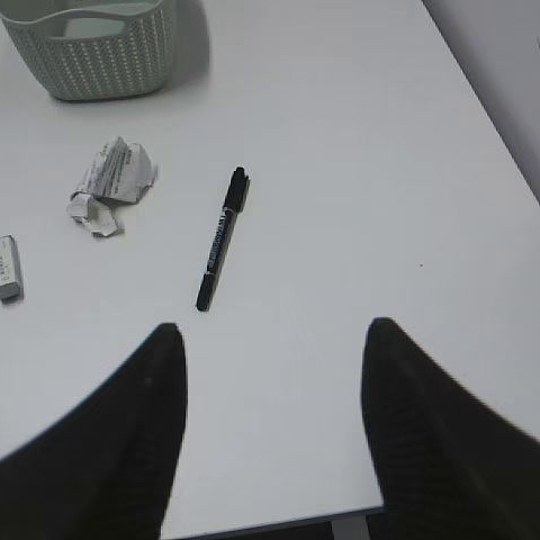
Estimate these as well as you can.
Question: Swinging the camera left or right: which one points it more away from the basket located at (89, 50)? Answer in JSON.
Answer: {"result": "right"}

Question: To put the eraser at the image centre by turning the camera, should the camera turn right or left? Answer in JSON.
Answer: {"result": "left"}

